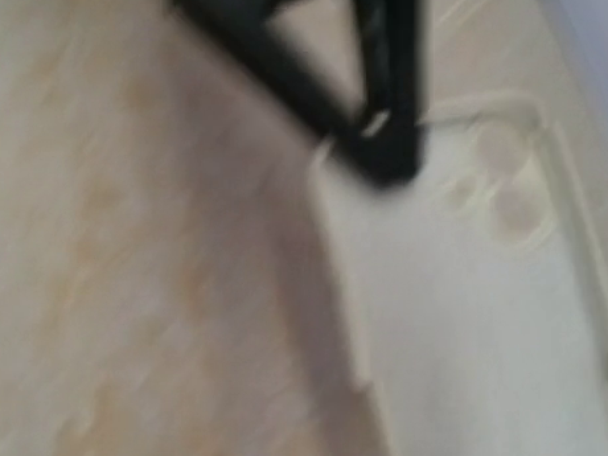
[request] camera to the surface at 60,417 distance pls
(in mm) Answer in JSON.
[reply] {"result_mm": 281}
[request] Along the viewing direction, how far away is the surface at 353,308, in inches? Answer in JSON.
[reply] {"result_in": 7.1}
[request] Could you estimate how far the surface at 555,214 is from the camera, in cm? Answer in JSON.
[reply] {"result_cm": 19.9}
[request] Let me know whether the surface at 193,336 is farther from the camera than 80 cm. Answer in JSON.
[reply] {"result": false}
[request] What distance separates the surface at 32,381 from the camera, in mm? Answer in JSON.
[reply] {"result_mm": 281}
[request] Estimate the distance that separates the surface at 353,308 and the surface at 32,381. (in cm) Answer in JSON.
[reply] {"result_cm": 17.3}
